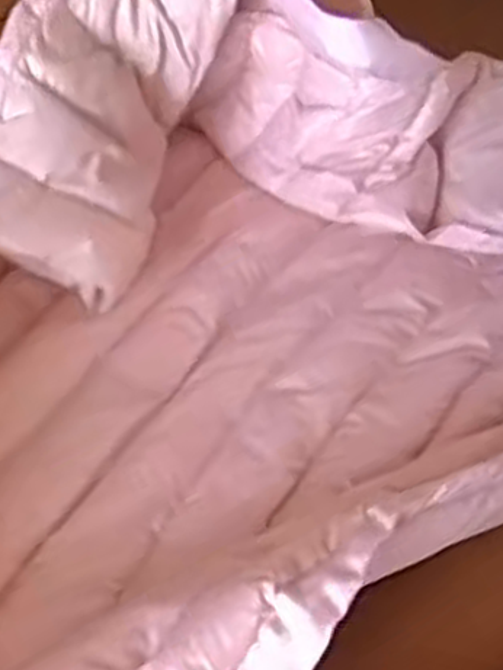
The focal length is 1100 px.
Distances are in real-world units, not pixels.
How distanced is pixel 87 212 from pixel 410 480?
20.7 centimetres

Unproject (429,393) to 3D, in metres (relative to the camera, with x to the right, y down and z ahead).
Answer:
(0.089, 0.029, 0.544)

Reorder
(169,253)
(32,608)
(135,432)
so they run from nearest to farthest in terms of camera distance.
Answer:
(32,608)
(135,432)
(169,253)

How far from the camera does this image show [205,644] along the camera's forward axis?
1.318ft

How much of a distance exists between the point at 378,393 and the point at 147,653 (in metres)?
0.187

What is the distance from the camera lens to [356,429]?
536mm

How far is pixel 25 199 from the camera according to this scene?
548 millimetres

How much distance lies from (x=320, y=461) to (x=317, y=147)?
0.189 meters

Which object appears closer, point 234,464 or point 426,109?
point 234,464

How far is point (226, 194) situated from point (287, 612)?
30.7 centimetres

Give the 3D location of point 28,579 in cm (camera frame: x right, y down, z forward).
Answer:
(-9.7, 10.7, 50.3)

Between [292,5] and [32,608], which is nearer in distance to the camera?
[32,608]

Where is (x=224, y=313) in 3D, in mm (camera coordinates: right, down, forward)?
(-14, -12, 588)

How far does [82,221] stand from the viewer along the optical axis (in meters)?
0.553

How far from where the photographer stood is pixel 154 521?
51.9 centimetres

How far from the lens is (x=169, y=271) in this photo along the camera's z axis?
1.988 ft

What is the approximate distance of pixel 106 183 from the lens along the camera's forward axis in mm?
571

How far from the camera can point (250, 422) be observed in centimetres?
54.1

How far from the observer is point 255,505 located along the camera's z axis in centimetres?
51.7

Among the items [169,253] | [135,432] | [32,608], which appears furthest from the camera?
[169,253]

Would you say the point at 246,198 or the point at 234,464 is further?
the point at 246,198

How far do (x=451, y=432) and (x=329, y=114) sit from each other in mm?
189

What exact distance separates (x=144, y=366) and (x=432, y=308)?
15.4cm
